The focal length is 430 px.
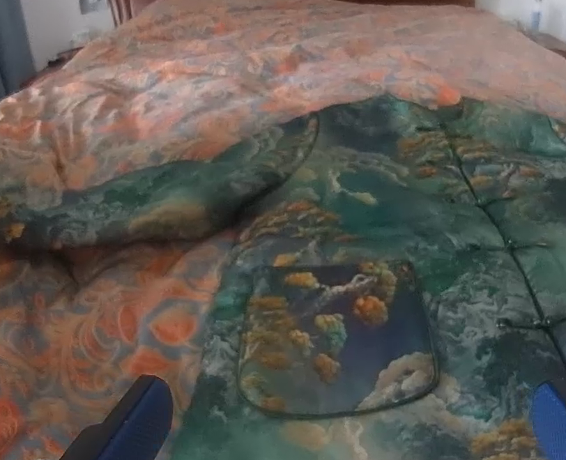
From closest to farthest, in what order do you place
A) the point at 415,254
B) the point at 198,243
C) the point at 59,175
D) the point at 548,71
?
the point at 415,254, the point at 198,243, the point at 59,175, the point at 548,71

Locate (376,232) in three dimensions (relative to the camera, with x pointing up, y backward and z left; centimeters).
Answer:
(-0.2, -40.1, -8.8)

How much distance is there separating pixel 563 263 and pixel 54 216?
545 millimetres

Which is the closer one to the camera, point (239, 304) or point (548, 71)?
point (239, 304)

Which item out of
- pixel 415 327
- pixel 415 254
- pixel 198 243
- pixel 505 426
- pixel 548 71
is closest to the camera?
pixel 505 426

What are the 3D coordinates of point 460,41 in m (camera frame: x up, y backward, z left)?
(0.591, -1.151, -0.521)

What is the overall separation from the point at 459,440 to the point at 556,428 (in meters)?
0.167

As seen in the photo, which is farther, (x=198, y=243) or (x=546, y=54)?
(x=546, y=54)

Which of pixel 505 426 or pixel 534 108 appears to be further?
pixel 534 108

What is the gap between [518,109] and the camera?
61.9cm

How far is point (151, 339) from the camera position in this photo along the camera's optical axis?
35.8 centimetres

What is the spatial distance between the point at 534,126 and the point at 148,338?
0.597m

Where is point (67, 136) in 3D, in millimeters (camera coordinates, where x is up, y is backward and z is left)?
(177, -722, 408)

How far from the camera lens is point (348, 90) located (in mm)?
747

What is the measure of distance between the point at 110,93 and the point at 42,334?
0.708m

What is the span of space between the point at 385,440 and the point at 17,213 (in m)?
0.439

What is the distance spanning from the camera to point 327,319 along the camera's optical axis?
31.7 cm

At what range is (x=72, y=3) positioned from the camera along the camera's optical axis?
1.908m

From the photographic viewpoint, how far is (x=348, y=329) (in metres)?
0.307

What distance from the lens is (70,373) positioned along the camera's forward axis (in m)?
0.334

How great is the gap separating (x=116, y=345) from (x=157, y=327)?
4.3 cm

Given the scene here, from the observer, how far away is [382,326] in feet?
0.996

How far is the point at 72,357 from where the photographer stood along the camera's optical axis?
0.348 meters
